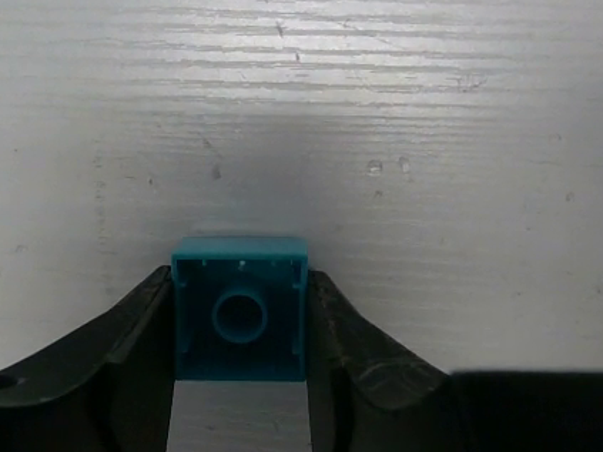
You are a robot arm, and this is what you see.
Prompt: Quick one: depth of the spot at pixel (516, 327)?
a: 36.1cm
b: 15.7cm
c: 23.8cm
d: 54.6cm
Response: b: 15.7cm

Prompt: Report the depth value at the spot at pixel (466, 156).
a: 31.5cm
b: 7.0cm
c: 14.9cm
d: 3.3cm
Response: c: 14.9cm

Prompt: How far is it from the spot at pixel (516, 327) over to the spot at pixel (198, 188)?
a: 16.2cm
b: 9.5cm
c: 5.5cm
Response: b: 9.5cm

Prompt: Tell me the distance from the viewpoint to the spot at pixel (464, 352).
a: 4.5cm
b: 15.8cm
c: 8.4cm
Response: b: 15.8cm

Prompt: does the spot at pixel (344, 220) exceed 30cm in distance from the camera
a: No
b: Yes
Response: a: No

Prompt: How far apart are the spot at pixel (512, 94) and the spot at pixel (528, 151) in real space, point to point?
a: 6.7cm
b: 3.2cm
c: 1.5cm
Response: c: 1.5cm

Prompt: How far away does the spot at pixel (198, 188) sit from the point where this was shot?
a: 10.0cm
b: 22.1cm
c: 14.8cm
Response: c: 14.8cm

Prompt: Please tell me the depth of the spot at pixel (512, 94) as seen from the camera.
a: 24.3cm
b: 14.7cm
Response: b: 14.7cm

